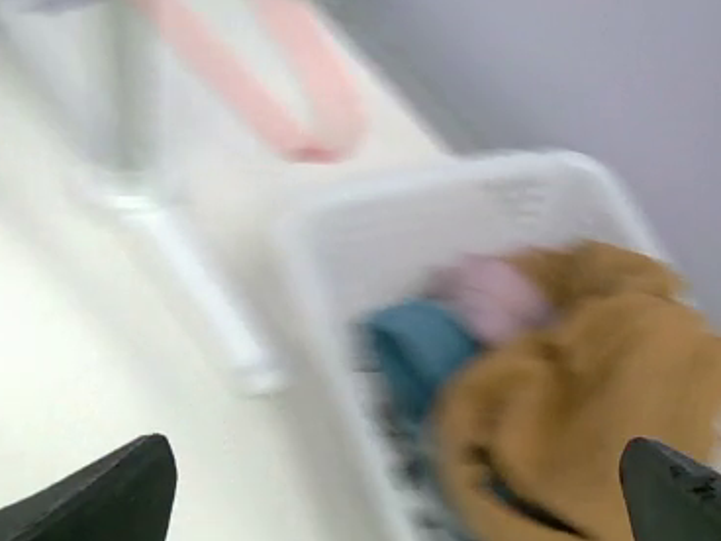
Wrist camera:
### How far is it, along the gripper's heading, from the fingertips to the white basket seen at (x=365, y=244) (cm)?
32cm ahead.

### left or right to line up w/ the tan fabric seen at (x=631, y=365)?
It's right for the tan fabric seen at (x=631, y=365).

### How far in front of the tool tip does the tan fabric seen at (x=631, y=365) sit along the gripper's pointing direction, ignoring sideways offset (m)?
That'd be 0.18m.

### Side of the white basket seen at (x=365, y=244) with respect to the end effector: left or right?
Left, as far as I can tell.

